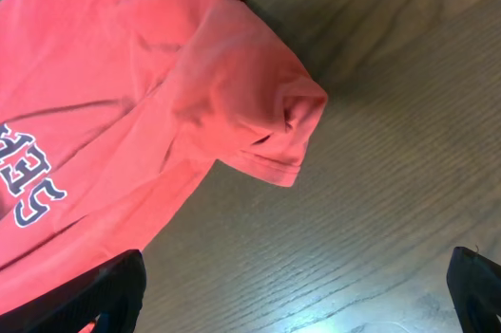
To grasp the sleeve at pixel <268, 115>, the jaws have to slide left.
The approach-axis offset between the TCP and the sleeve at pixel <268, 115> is 152 millimetres.
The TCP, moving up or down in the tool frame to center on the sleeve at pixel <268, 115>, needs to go 6 millimetres up.
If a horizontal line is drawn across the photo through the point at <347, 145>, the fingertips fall below it.
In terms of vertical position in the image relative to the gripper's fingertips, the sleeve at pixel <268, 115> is further up.
